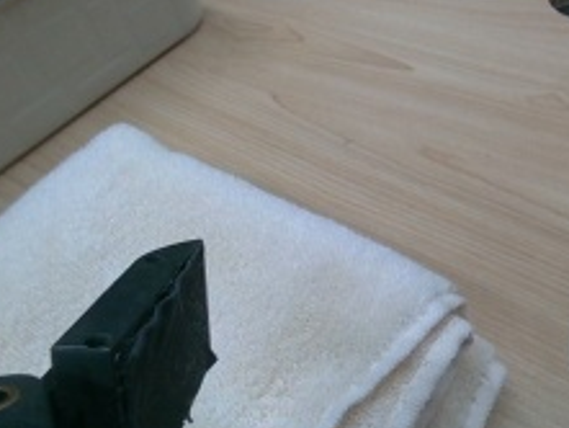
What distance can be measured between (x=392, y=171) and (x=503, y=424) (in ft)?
0.39

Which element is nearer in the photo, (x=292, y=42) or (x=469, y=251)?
(x=469, y=251)

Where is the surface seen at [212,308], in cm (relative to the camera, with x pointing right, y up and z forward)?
(-2.0, -2.7, 16.4)

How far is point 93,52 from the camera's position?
30.8 cm

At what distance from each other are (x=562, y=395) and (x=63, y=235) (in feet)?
0.54

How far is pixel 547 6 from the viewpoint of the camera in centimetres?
30.9

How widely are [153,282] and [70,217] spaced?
10.8 cm

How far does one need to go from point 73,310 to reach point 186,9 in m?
0.23

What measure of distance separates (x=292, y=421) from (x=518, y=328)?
9.2 centimetres

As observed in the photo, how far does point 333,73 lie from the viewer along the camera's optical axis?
11.98 inches

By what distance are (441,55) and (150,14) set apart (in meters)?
0.16

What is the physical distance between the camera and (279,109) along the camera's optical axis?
0.29 m

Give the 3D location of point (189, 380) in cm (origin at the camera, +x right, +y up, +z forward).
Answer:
(-1.4, -2.6, 8.7)

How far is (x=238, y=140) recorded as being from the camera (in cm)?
28.2

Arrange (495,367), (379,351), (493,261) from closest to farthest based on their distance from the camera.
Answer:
(379,351)
(495,367)
(493,261)

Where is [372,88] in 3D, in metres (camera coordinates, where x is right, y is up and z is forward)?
(0.046, 0.064, 0.289)

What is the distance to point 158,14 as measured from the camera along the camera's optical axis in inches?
12.92

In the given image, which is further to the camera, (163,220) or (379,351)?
(163,220)

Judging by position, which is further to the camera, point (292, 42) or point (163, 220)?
point (292, 42)

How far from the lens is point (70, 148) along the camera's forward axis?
0.999 feet

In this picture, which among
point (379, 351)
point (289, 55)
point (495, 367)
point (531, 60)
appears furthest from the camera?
point (289, 55)

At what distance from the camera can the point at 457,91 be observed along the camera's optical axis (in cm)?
27.5

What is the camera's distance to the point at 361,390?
0.13 meters
